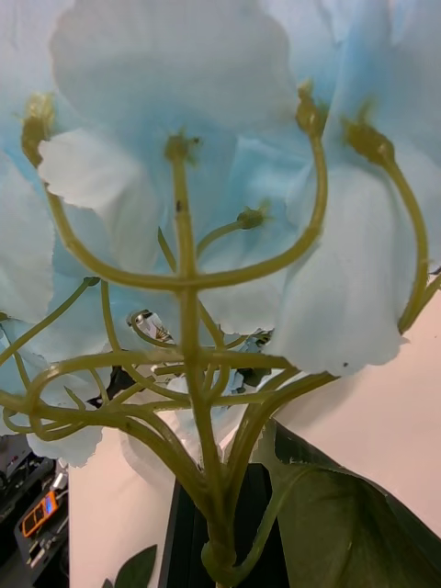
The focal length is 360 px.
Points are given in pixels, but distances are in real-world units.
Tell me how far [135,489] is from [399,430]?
44.1 centimetres

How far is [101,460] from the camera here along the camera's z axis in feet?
2.435

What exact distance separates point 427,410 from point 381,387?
2.59 inches

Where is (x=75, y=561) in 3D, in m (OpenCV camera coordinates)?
(-0.225, 0.430, 0.575)

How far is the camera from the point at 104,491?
66.5 cm

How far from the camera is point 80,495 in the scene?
701mm

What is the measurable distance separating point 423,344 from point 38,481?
89.87 inches

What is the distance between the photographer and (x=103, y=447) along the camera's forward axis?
775 millimetres

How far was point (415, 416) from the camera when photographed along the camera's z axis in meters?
0.418

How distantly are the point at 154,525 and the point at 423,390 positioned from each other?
16.69 inches

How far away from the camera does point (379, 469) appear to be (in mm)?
400

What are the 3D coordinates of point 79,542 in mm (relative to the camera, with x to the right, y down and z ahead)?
(-231, 419, 605)

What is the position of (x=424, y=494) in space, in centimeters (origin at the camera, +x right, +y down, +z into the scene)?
(20.8, 19.9, 35.6)

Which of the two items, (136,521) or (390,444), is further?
(136,521)

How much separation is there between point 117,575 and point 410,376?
1.595 feet

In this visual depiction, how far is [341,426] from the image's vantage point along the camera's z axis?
18.39 inches

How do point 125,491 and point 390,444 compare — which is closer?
point 390,444

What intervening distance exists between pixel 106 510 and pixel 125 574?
14.6 centimetres

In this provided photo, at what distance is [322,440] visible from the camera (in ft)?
1.539

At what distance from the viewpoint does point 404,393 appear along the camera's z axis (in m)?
0.447
